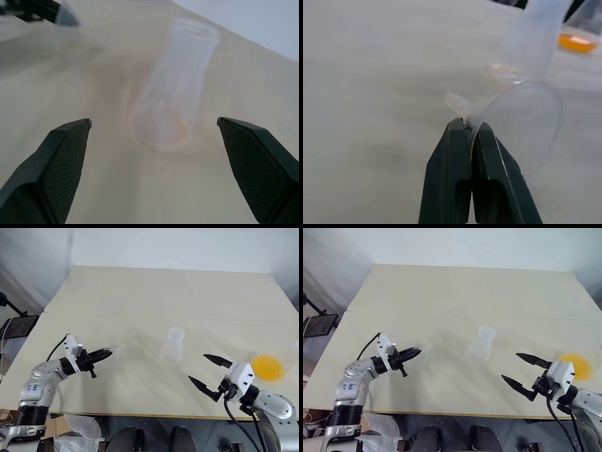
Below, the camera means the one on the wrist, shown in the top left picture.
**Question:** Guess how far the surface at [8, 10] is from the lens.
**Answer:** Roughly 8.6 inches from the viewpoint.

**Question:** How far back from the lens is the surface at [254, 200]?
**Answer:** Looks like 2.7 inches.

**Question:** Estimate the distance between the camera and the surface at [260, 171].
**Answer:** The camera is 2.6 inches from the surface at [260, 171].

**Question:** In this picture, how far from the camera is the surface at [20, 16]?
**Answer:** 9.1 inches or so.

**Question:** Please report the distance between the lens and the surface at [47, 156].
**Answer:** 2.4 inches from the camera.

**Question:** Judge whether the surface at [280, 180] lies more than 1 inch away from the camera. (yes/no)
**Answer:** yes

**Question:** The surface at [235, 133] is how far from the camera?
**Answer:** It's 3.3 inches away.

